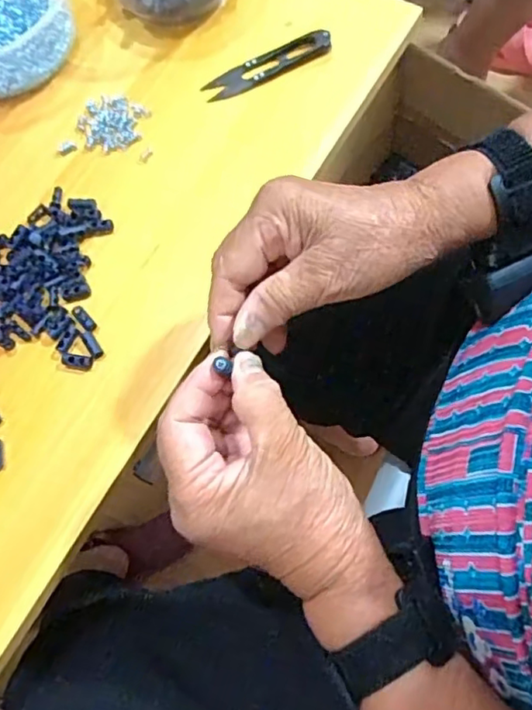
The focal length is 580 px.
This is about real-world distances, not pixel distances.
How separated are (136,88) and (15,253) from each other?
0.156 meters

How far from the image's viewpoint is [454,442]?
29.6cm

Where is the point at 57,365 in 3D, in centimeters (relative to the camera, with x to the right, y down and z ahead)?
(-13.3, 0.7, 39.7)

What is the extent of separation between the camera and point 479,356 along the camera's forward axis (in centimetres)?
30.4

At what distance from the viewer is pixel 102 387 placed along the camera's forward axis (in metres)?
0.389

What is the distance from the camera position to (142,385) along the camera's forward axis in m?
0.385

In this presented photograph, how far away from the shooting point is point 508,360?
27.4 cm

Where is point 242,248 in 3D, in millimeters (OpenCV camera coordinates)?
(-10, -53, 291)

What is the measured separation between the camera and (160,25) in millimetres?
472

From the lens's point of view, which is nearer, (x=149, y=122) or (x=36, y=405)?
(x=36, y=405)

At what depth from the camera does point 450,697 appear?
9.17 inches

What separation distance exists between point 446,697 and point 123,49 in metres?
0.484

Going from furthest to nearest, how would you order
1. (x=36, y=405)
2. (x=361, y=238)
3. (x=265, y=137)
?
(x=265, y=137), (x=36, y=405), (x=361, y=238)

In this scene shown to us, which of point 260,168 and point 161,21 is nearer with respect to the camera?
point 260,168

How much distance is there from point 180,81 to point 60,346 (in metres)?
0.222

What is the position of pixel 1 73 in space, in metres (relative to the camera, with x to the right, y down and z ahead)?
(-0.191, -0.207, 0.455)

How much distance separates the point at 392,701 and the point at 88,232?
339 mm

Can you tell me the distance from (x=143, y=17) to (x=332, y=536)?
0.426m

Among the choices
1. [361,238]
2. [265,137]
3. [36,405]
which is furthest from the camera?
[265,137]

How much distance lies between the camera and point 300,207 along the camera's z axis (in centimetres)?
27.9

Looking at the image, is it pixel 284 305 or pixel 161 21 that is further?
pixel 161 21

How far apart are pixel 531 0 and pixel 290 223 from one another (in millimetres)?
758

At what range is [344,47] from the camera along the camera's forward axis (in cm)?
44.1
